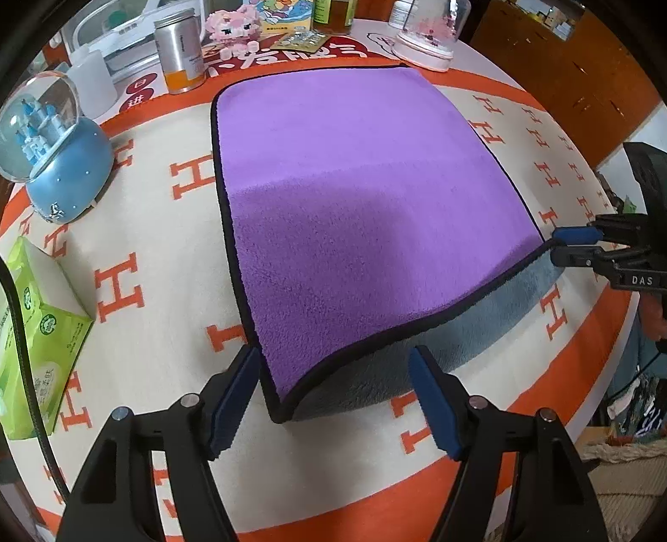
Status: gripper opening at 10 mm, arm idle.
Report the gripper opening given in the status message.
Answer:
The gripper opening is 10 mm.
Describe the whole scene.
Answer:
A purple cloth with black edging and a grey underside lies on a round table covered in a white and orange patterned cloth. Black grippers are near its lower edge and right corner, and a snow globe, a green package, a can and other items sit around it. Wooden cabinets are visible in the background.
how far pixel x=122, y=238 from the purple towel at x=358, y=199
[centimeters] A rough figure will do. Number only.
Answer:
19
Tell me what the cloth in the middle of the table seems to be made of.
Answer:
It seems to be made of a soft, plush fabric such as microfiber.
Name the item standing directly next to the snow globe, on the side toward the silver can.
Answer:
A white bottle.
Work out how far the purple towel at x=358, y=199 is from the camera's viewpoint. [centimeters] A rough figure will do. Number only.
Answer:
19
